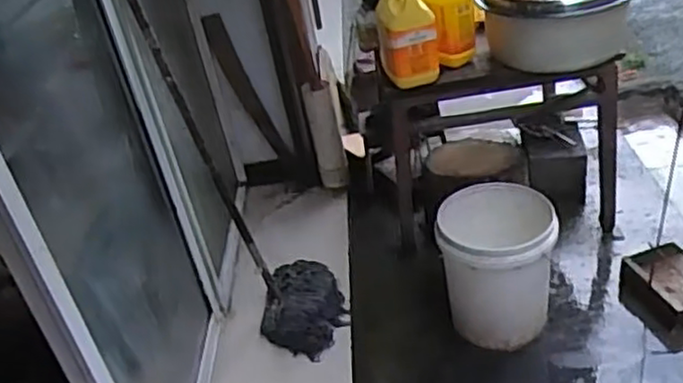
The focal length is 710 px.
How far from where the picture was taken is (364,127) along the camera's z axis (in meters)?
2.516

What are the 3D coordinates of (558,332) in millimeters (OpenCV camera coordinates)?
(585, 380, 1915)

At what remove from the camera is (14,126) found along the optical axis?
121.2cm

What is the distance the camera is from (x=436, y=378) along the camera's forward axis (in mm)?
1838

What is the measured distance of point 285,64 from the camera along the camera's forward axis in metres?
2.473

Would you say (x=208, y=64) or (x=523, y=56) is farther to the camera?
(x=208, y=64)

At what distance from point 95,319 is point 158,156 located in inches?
22.54

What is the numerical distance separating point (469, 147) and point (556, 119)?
45.3 cm

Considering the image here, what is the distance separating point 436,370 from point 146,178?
0.890 meters

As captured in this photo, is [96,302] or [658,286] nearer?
[96,302]

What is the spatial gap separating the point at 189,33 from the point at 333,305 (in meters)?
1.049

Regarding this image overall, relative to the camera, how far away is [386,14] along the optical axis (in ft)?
6.149

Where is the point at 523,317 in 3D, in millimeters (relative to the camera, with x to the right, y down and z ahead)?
(463, 320, 1809)

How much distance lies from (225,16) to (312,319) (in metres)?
1.087

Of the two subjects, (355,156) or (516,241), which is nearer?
(516,241)

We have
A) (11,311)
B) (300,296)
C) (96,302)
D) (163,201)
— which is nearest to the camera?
(96,302)

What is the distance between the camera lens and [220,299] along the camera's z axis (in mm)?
2136

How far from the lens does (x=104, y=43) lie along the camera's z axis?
63.44 inches

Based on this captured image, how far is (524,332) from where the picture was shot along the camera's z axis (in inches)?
72.69

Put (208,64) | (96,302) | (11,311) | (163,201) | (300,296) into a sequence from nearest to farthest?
(96,302) < (11,311) < (163,201) < (300,296) < (208,64)

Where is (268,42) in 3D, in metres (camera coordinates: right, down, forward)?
(-0.257, -0.526, 2.509)

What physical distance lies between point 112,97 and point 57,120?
258 mm

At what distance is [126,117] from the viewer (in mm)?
1689
